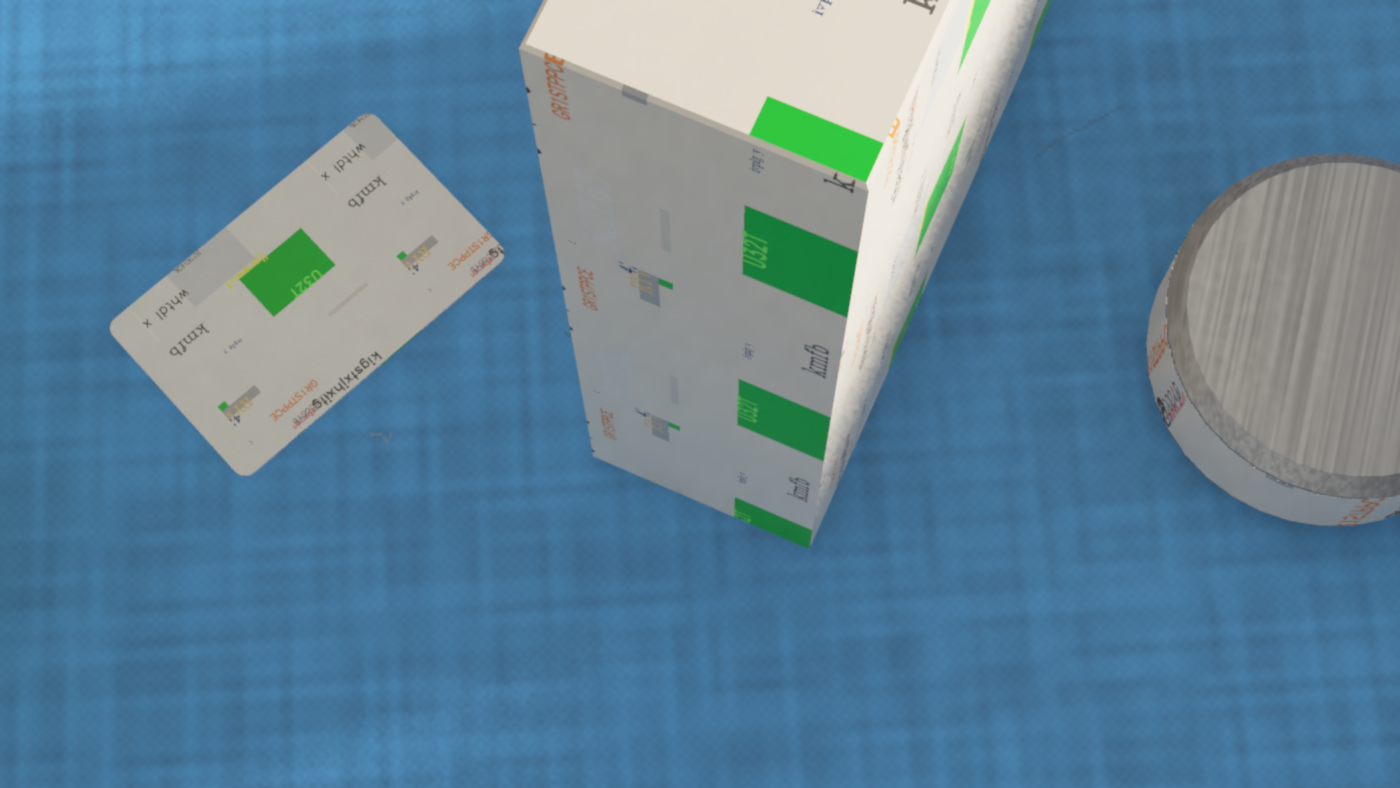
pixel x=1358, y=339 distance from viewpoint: 54.3 centimetres
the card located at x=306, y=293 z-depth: 58.4 centimetres
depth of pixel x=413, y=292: 58.4 centimetres
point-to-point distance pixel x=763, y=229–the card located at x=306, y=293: 23.1 centimetres
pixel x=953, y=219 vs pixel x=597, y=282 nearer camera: pixel x=597, y=282
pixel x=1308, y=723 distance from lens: 55.2 centimetres
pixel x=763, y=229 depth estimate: 38.0 centimetres
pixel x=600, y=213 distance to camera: 40.6 centimetres
